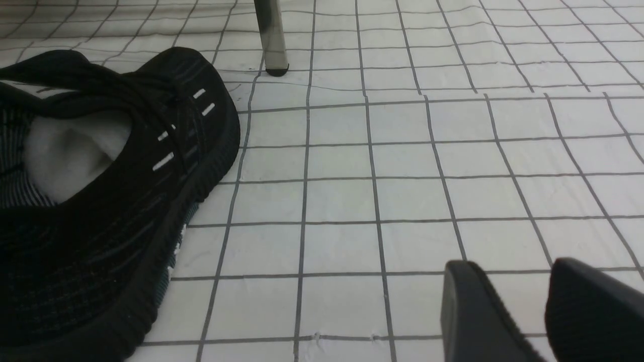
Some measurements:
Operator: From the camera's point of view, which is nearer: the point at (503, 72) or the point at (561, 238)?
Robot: point at (561, 238)
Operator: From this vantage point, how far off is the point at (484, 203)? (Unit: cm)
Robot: 32.1
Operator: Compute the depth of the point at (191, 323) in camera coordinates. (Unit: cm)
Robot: 26.7
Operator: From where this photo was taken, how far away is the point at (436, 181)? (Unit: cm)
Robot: 33.9
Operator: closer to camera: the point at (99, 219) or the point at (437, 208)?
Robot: point at (99, 219)
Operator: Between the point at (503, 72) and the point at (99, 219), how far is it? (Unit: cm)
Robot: 37.6
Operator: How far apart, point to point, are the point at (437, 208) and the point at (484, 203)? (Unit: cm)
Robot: 3.3
